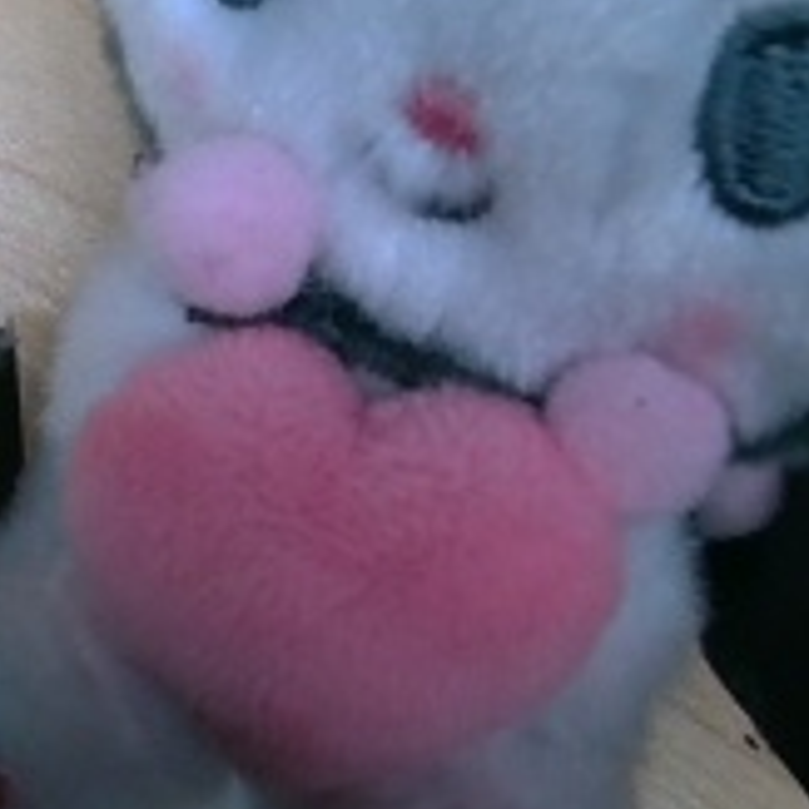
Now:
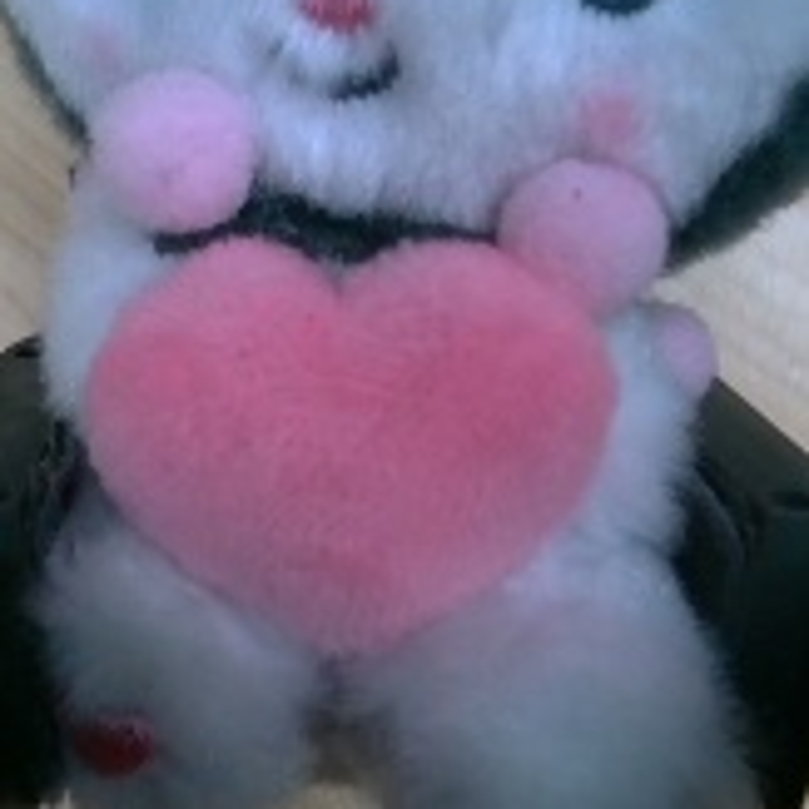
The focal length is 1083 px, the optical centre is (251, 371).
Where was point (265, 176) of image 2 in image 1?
moved
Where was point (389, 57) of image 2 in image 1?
moved
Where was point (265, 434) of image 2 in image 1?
moved
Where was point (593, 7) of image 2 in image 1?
moved
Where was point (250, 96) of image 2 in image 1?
moved
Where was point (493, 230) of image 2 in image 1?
moved
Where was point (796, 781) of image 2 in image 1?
on the gripper
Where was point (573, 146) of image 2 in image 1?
moved
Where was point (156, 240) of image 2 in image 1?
moved
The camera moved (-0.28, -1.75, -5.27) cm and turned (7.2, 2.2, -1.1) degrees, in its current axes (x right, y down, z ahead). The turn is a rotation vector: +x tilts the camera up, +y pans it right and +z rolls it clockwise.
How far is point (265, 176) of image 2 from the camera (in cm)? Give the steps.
Same point in image 1: it moved, so can't triangulate
Estimated depth ≈ 7.3 cm
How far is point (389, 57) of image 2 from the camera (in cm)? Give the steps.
Same point in image 1: it moved, so can't triangulate
Estimated depth ≈ 6.8 cm
